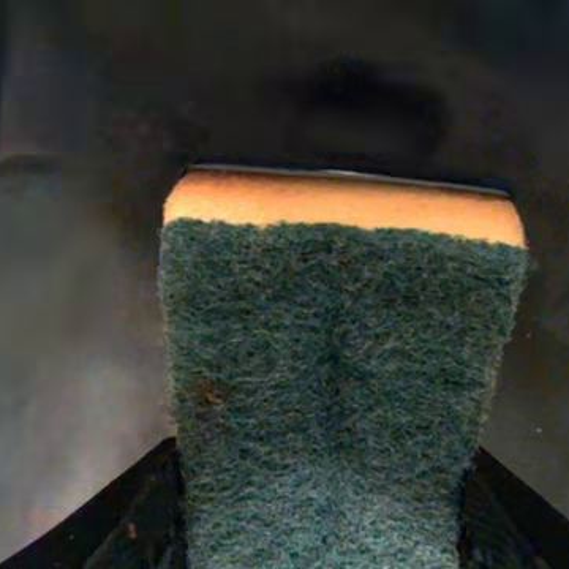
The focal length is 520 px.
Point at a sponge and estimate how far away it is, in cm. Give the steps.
Position in the image: (339, 348)
Endpoints: (169, 366), (498, 366)
Size in pixels = 498 − 169 = 329 px
Real size ≈ 5.0 cm
Depth = focal length × real size / size in pixels = 520 × 5.0 / 329 = 7.9 cm
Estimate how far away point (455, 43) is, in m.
0.092
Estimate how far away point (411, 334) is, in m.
0.076
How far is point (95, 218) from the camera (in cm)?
10.1
